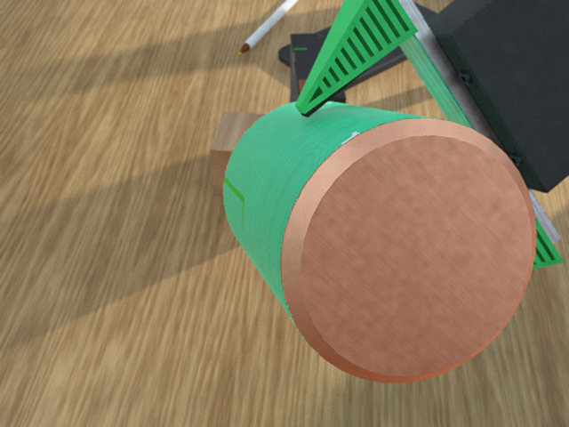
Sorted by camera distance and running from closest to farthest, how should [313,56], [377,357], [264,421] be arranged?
[377,357] < [264,421] < [313,56]

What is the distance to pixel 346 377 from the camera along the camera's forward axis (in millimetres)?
339

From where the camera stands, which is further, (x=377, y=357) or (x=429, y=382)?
(x=429, y=382)

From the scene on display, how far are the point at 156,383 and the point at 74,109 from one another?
0.834 ft

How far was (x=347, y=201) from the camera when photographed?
167 mm

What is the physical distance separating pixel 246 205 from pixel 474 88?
0.083m

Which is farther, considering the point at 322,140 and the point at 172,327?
the point at 172,327

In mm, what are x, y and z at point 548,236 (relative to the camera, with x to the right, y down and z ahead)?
(95, 8, 238)

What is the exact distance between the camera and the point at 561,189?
44.0cm

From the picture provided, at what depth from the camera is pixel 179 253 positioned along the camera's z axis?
0.400m

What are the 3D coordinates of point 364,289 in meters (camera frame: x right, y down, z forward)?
(0.021, 0.020, 0.173)

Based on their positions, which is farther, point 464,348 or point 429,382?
point 429,382

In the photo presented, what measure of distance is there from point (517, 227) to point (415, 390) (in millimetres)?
176

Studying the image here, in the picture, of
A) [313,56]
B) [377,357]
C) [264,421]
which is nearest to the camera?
[377,357]

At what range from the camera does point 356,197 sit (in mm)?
167

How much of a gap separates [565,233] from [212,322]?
0.225 meters

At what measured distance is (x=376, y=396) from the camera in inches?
13.05

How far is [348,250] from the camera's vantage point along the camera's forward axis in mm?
170

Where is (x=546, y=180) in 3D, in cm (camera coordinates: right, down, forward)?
(8.8, -1.1, 22.4)

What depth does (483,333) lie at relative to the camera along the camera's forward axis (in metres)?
0.185

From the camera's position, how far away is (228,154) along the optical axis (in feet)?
1.340

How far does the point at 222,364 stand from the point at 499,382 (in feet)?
0.464

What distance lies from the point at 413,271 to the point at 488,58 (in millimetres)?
79
